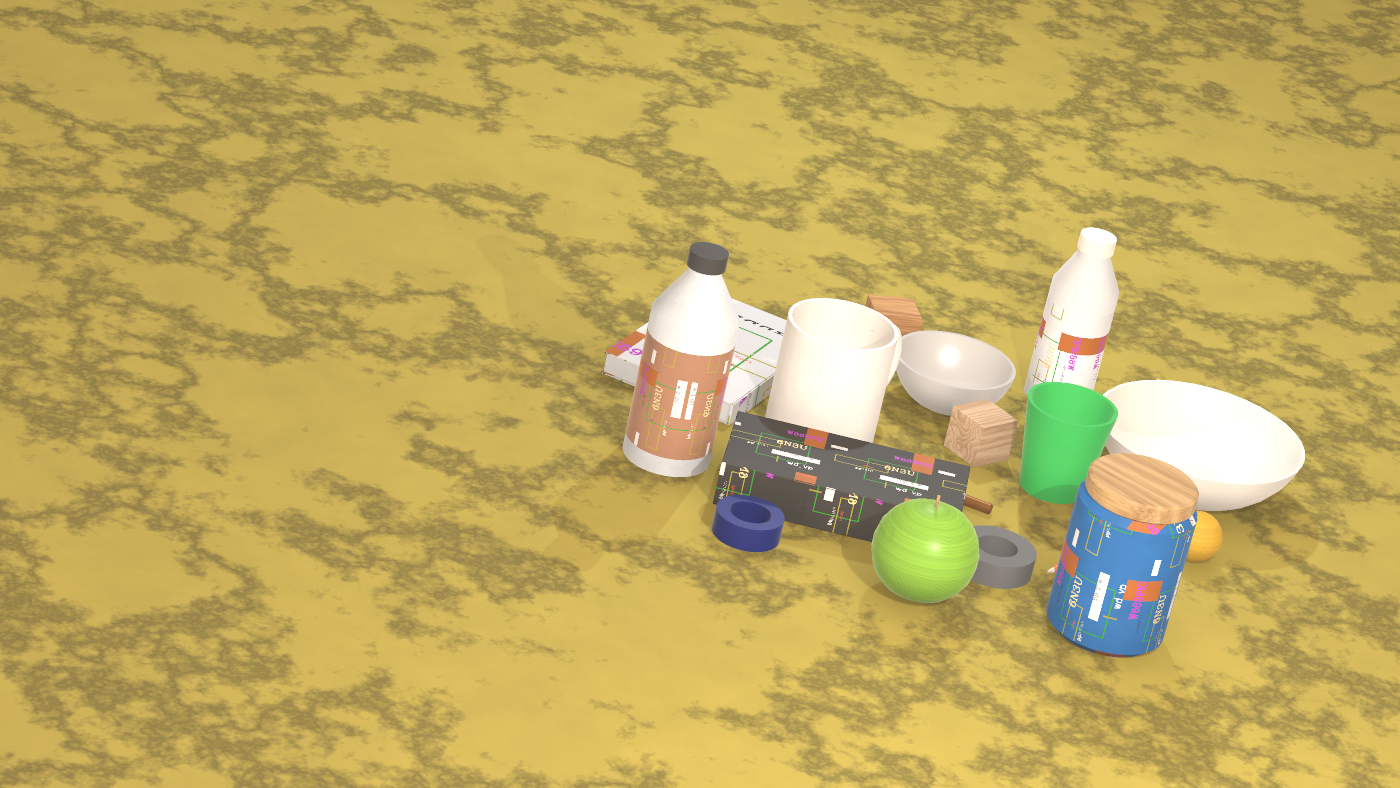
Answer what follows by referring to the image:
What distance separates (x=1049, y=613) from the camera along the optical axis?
9.545 feet

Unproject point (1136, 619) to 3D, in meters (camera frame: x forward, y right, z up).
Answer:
(2.871, 0.319, -0.165)

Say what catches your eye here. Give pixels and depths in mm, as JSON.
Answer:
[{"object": "cup", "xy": [1062, 438], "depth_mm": 3055}, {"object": "jar", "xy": [1123, 555], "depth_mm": 2846}]

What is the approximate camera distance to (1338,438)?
3.294 meters

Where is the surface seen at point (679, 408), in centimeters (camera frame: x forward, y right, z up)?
(298.0, -1.6, -1.1)

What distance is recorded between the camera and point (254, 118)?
3.449 m

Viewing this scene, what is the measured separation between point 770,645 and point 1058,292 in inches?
20.87

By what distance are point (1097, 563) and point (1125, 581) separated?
0.079 feet

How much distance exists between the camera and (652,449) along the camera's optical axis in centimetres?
300.0

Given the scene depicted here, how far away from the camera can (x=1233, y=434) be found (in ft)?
10.509

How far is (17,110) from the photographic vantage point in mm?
3370

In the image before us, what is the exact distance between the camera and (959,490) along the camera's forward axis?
2.998 m

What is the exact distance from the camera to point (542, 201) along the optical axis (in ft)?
11.188

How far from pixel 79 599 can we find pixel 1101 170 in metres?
1.352

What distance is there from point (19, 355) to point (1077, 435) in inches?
32.09

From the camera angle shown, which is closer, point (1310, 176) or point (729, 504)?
point (729, 504)

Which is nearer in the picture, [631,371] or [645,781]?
[645,781]
